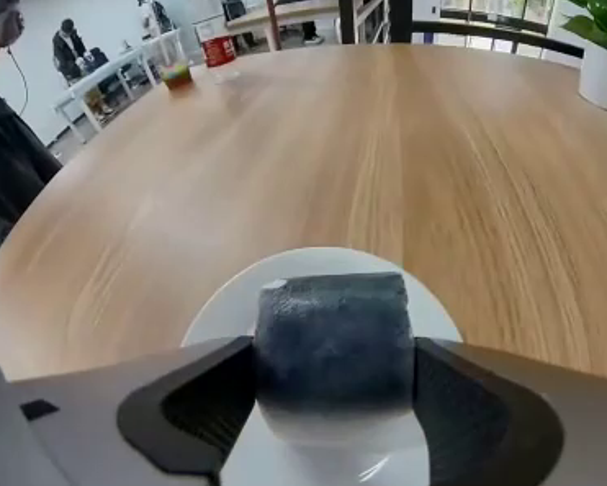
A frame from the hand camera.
wooden table (x, y): (490,182)
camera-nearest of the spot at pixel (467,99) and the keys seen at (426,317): Keys not visible.
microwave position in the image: No microwave in view.
